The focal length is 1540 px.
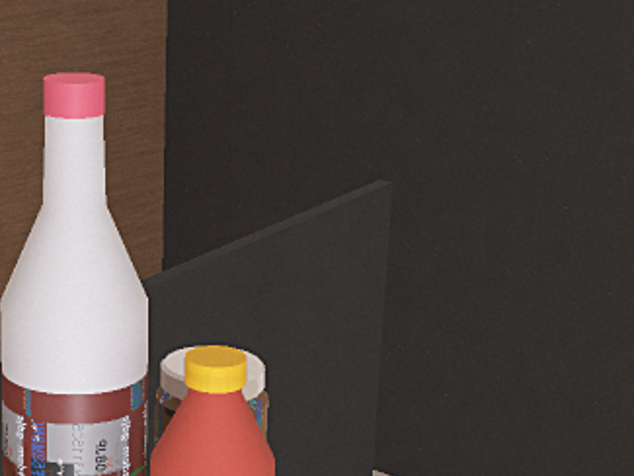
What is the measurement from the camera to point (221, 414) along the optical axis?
731mm

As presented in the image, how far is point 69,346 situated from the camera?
74.7 cm

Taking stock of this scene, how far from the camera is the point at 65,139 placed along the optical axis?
743mm

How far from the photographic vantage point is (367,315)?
217.1 cm

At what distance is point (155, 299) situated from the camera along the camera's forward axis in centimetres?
168.1
